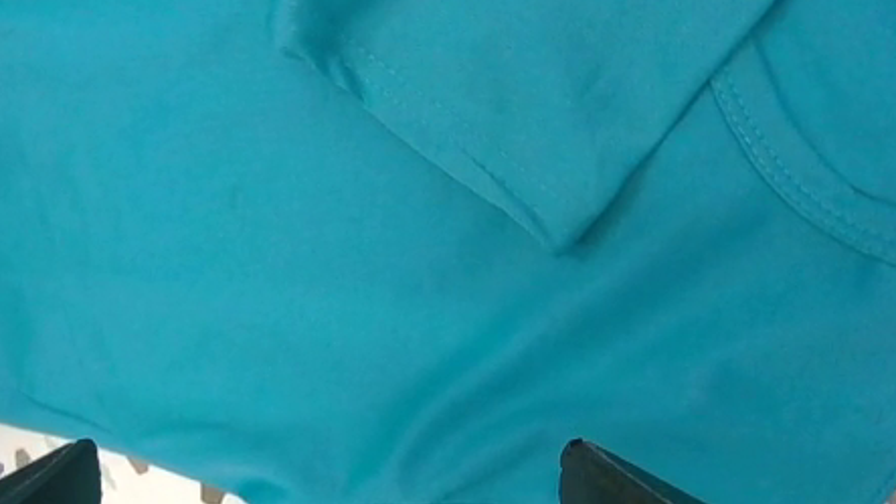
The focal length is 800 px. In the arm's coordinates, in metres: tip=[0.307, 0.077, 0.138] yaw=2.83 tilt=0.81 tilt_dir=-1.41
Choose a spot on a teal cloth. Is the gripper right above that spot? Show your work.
Teal cloth: at (334, 189)
Spot straight below the gripper: (500, 357)
Offset right in the image ≈ -0.059 m
Offset up in the image ≈ 0.056 m
Image right, in the arm's axes = (cos(yaw), sin(yaw)) = (cos(2.83), sin(2.83)) = (-0.952, 0.307)
Image up, in the arm's axes = (-sin(yaw), cos(yaw)) = (-0.307, -0.952)
Move = offset right × image right + offset up × image up = -0.059 × (-0.952, 0.307) + 0.056 × (-0.307, -0.952) = (0.039, -0.071) m
Target = tip + move = (0.307, 0.077) + (0.039, -0.071) = (0.346, 0.006) m
Length of the move = √(0.039² + (-0.071)²) = 0.081 m
Lined up (within 0.02 m)? 0.081 ≥ 0.02, so no
